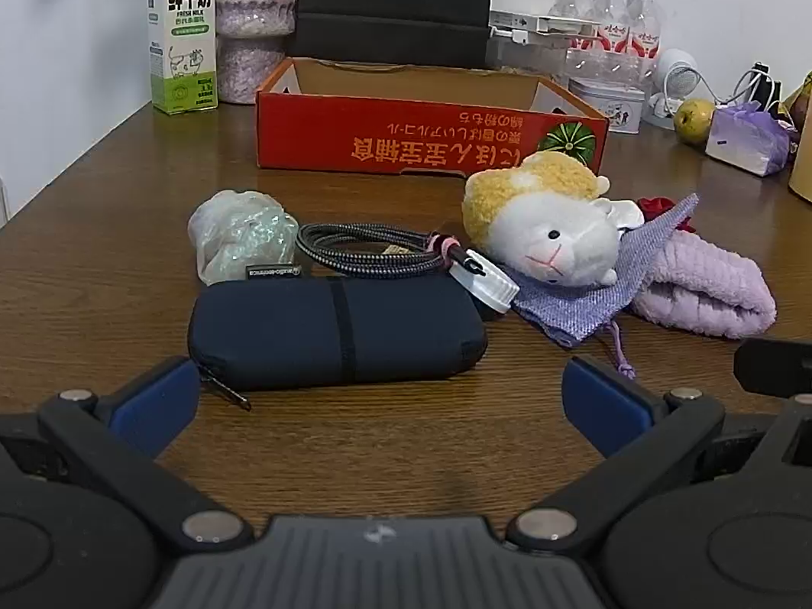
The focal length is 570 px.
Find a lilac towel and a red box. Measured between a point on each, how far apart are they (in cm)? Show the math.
Lilac towel: at (704, 288), depth ≈ 29.7 cm
Red box: at (322, 115), depth ≈ 49.2 cm
Gap across the image ≈ 27.6 cm
Depth gap = 49.2 - 29.7 = 19.5 cm
Total distance = sqrt(gap across the image^2 + depth gap^2) = sqrt(27.6^2 + 19.5^2) = 33.8 cm
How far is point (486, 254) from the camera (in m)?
0.36
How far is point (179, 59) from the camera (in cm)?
66.6
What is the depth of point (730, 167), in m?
0.66
